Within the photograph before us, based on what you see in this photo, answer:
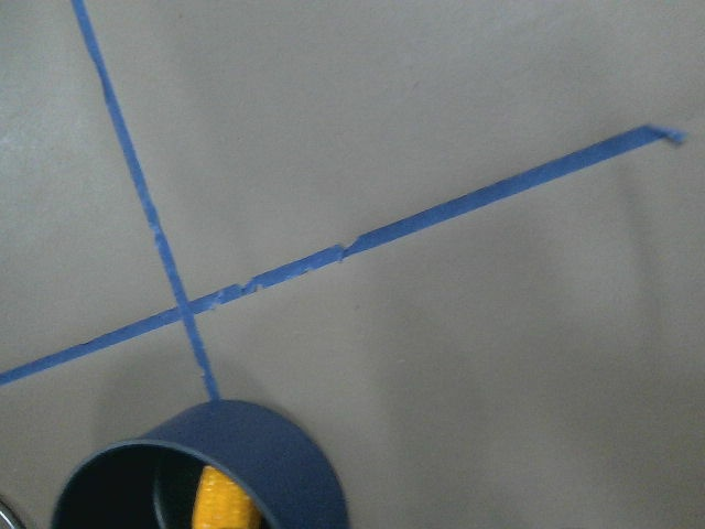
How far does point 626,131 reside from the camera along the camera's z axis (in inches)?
10.74

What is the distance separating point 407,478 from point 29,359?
0.32 m

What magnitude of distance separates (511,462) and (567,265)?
0.408 ft

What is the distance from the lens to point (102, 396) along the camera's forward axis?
0.40 m

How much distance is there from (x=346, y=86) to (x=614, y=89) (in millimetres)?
152

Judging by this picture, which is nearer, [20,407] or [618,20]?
[618,20]

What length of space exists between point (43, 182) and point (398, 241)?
28.7 centimetres

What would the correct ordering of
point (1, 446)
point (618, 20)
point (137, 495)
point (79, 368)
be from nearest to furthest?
point (618, 20) → point (137, 495) → point (79, 368) → point (1, 446)

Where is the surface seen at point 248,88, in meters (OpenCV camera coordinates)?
(-0.070, -0.115, 0.337)

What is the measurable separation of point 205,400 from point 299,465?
96 millimetres

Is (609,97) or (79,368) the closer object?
(609,97)

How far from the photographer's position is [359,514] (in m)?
0.34

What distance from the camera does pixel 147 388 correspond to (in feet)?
1.27

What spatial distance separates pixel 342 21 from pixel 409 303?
7.05 inches

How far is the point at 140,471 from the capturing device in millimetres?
368

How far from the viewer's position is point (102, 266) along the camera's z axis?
15.29 inches

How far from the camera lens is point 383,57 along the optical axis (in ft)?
1.01

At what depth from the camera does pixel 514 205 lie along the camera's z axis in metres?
0.29

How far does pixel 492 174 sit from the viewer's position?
11.64 inches

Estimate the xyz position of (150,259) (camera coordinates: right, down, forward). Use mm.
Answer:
(-150, -2, 374)

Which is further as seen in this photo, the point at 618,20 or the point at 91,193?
the point at 91,193

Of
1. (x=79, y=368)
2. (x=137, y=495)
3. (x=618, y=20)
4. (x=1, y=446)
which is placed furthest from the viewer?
(x=1, y=446)

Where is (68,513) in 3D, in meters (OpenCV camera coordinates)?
(-0.180, 0.158, 0.319)
